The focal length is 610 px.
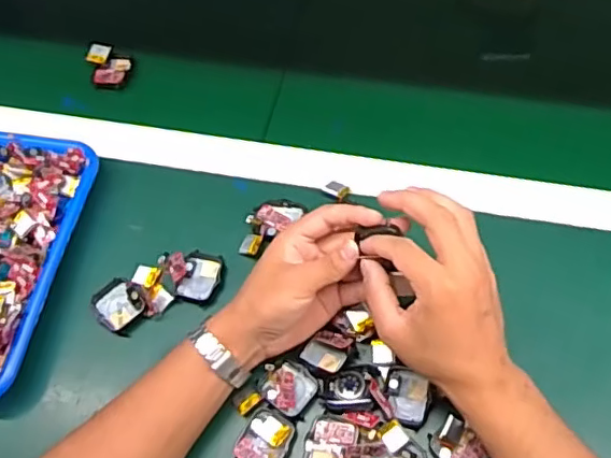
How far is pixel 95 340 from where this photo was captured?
52.3 cm

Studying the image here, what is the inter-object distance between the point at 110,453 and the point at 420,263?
24.9 cm

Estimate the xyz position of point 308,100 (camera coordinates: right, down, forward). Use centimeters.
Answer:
(0.3, -12.8, 61.7)

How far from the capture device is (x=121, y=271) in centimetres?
54.7

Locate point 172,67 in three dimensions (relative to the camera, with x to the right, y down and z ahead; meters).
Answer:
(-0.135, -0.166, 0.646)

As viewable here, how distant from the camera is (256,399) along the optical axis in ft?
1.570

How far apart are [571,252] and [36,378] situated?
465 millimetres

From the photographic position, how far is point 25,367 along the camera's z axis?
0.508 m

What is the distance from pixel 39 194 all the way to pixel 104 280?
3.96 inches

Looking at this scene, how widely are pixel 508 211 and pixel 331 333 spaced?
7.83 inches

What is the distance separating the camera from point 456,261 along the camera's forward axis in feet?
1.291

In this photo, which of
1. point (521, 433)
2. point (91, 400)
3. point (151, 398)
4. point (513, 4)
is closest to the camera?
point (521, 433)

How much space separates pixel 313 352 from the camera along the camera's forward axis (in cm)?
49.5

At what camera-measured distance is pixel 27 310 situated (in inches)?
20.21

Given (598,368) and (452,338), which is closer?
(452,338)

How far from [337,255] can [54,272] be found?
0.250m

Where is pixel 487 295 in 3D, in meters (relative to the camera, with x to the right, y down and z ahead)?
(0.121, 0.044, 0.398)

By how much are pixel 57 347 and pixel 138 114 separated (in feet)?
0.799

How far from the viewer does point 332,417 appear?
1.528 feet

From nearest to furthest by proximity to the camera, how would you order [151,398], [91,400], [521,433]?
1. [521,433]
2. [151,398]
3. [91,400]

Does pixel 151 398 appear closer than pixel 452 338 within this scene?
No

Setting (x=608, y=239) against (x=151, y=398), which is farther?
(x=608, y=239)

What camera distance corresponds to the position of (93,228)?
0.559 metres
